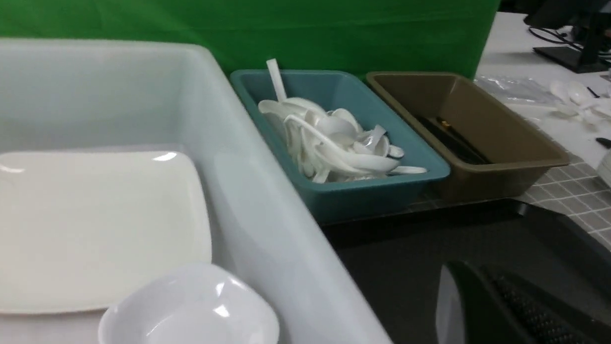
**Question:** checking depth order, point (408, 141) or point (528, 79) nearer the camera? Tell me briefly.
**Answer:** Point (408, 141) is nearer.

**Question:** Is it point (291, 219) or point (273, 57) that's closer to the camera? Tell me briefly.
**Answer:** Point (291, 219), I think.

**Question:** Looking at this photo, is point (314, 183) farther from the camera than point (270, 115)? Return a boolean.
**Answer:** False

**Question:** What depth would a depth sensor at the camera report for point (129, 5)? Use cm. Tell me briefly.
**Answer:** 58.6 centimetres or so.

